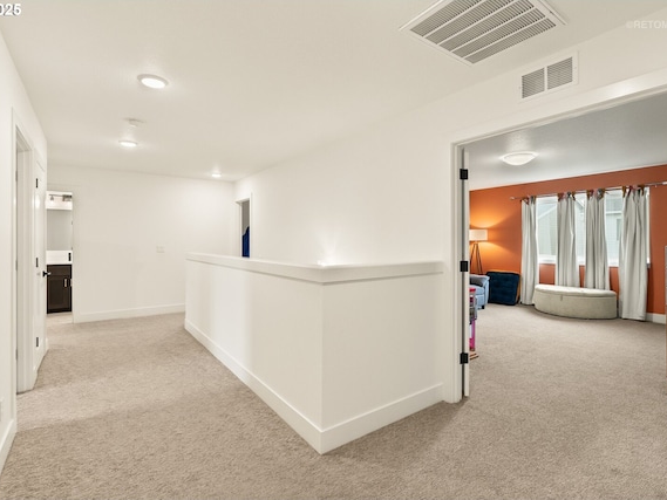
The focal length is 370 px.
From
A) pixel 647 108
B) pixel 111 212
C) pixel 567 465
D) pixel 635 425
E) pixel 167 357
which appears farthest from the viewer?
pixel 111 212

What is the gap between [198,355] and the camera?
13.2 feet

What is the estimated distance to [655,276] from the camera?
5.64 m

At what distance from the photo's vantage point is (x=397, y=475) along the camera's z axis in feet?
6.43

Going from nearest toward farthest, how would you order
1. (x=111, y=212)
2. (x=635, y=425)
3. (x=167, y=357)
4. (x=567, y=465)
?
(x=567, y=465), (x=635, y=425), (x=167, y=357), (x=111, y=212)

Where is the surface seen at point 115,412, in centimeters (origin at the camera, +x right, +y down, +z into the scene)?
(-158, 118, 272)

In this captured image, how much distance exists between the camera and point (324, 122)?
361cm

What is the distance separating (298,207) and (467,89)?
2.77m

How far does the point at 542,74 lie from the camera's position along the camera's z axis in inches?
90.8

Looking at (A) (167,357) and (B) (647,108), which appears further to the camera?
(A) (167,357)

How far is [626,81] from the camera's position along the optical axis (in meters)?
1.92

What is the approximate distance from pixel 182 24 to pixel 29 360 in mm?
2975

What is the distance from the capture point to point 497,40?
2.10 meters

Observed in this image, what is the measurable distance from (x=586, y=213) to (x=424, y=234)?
495 centimetres

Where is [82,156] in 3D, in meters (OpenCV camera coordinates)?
(-3.40, -1.27, 5.12)

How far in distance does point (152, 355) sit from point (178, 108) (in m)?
2.58

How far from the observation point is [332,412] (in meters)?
2.25

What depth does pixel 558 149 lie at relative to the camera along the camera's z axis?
465 centimetres

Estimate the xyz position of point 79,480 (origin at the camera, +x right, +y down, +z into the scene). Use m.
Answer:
(-1.32, 1.20, 1.95)

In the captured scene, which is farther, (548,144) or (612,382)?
(548,144)

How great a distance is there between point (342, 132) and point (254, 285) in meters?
1.93

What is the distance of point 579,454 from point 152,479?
94.2 inches
